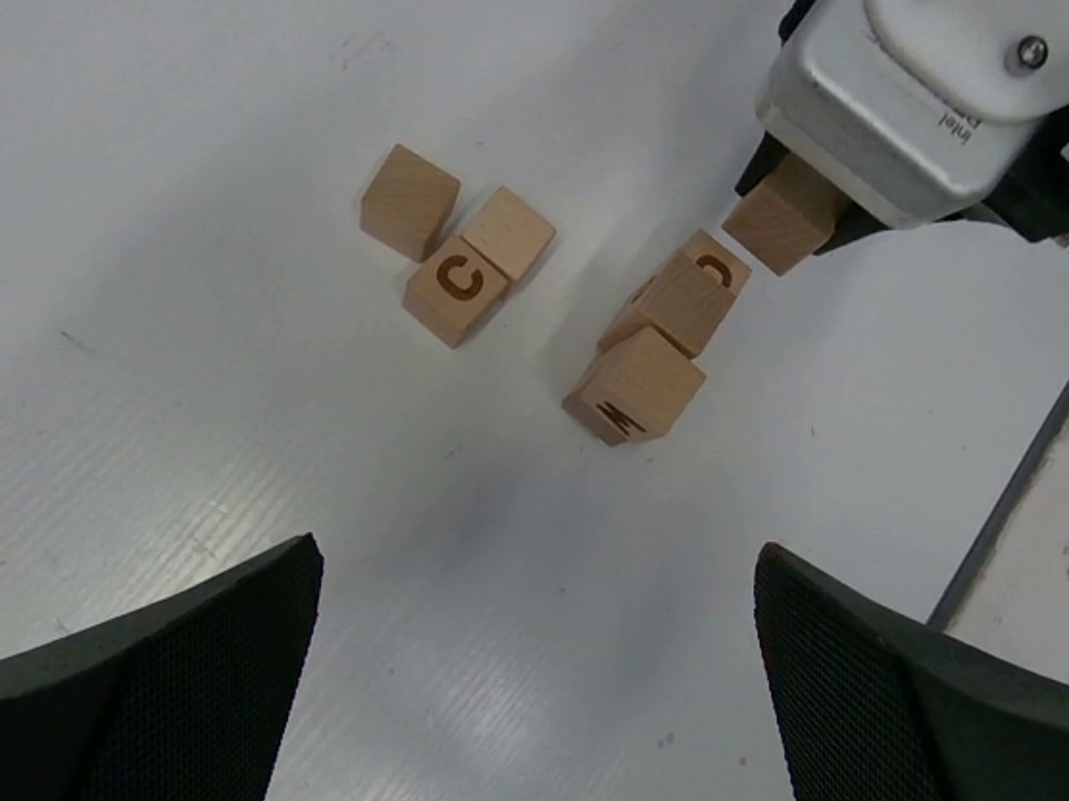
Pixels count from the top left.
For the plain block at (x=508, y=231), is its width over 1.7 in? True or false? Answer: False.
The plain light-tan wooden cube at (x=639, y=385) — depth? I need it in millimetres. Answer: 271 mm.
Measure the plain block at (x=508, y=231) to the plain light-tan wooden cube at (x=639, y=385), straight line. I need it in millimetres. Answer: 92 mm.
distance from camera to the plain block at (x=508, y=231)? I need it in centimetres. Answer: 31.0 cm.
